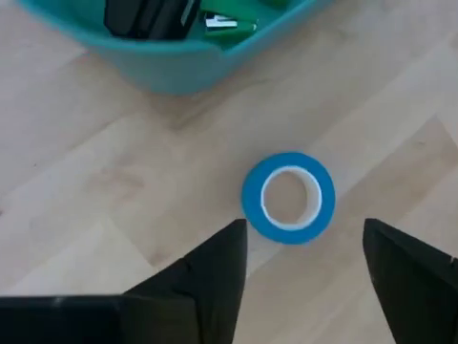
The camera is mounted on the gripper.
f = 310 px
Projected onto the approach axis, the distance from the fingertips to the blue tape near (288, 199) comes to 0.115 metres.
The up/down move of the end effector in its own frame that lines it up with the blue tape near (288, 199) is 0.040 metres down.
